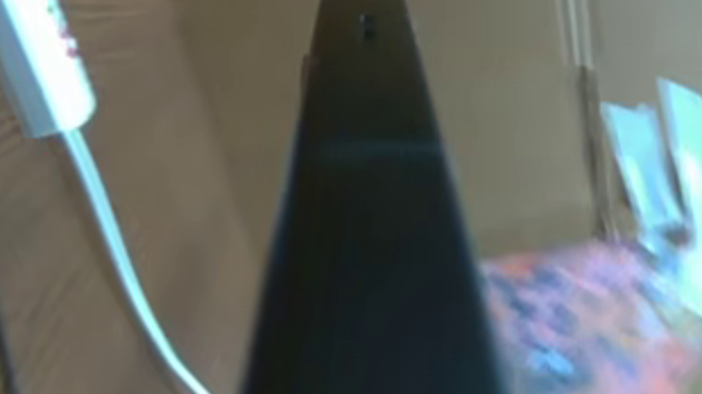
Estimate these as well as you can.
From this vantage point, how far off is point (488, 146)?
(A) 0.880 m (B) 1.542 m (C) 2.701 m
(A)
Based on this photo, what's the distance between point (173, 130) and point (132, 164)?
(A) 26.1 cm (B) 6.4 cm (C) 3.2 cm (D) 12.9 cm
(D)
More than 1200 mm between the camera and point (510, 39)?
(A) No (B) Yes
(A)
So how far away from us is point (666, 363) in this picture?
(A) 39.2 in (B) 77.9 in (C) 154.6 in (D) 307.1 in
(A)
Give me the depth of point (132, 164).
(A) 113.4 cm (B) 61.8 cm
(B)
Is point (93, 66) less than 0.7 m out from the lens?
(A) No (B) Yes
(B)
